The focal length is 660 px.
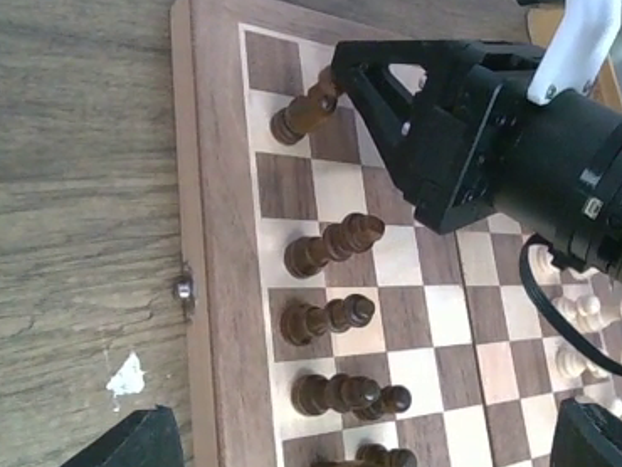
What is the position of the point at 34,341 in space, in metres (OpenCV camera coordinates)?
(-0.100, 0.039, 0.250)

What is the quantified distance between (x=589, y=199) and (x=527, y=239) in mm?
158

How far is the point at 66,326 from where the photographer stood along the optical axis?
0.844ft

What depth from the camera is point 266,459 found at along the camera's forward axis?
0.26 meters

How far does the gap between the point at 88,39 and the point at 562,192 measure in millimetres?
210

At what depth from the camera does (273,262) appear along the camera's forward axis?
28.6 cm

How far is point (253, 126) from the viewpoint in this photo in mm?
299

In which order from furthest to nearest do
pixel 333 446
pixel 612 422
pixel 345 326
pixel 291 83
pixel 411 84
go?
pixel 411 84
pixel 291 83
pixel 333 446
pixel 345 326
pixel 612 422

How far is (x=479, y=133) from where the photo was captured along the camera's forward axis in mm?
227

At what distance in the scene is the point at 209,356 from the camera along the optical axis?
0.26 meters

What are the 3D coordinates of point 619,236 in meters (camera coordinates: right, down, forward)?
(0.108, 0.001, 0.222)

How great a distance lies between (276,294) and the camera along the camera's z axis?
283 millimetres

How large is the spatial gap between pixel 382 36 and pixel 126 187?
0.552 ft

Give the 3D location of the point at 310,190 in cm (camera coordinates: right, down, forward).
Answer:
(0.0, -2.0, 30.7)

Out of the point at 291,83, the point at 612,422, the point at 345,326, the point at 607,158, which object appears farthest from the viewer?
the point at 291,83

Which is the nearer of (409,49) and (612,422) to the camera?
(612,422)

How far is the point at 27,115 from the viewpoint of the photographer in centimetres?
27.0

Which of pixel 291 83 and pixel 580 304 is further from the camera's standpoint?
pixel 580 304

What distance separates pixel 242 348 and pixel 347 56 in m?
0.14

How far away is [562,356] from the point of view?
0.37 meters

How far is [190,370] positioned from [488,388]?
154mm

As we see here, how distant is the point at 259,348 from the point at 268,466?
0.04 m

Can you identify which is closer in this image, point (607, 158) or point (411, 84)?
point (607, 158)
